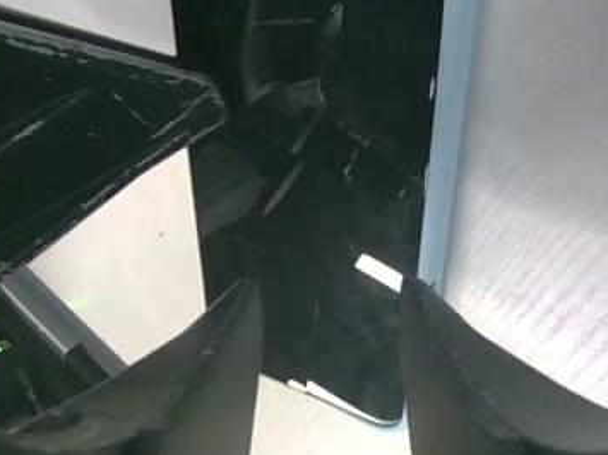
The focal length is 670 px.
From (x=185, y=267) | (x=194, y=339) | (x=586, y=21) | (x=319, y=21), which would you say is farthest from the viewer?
(x=185, y=267)

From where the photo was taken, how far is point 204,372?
0.299ft

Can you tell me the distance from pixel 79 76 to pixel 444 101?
8.4cm

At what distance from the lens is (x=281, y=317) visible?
22.4 cm

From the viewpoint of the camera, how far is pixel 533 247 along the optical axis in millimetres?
163

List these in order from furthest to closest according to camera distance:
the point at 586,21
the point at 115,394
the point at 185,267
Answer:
the point at 185,267, the point at 586,21, the point at 115,394

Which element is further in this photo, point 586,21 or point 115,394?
point 586,21

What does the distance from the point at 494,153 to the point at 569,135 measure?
0.019 m

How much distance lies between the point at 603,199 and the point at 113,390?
114 millimetres

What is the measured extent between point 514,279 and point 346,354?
0.221 feet

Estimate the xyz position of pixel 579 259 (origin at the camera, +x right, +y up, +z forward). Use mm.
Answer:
(66, -8, 157)

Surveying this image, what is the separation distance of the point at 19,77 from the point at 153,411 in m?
0.095

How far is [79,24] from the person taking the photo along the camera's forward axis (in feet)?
0.759

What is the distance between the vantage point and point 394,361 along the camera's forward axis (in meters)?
0.206

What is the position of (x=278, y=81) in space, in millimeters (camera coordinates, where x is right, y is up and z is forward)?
(-7, 39, 174)

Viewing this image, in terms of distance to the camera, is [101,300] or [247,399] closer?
[247,399]

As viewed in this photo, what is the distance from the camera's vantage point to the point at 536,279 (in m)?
0.166

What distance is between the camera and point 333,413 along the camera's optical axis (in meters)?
0.245

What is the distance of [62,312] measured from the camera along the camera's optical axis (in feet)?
1.186

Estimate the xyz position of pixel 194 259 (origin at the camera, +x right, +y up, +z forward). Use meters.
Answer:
(-0.042, -0.012, 0.255)

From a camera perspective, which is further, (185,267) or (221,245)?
(185,267)

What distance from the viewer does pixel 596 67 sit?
13.5 centimetres

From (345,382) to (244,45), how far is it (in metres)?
0.116
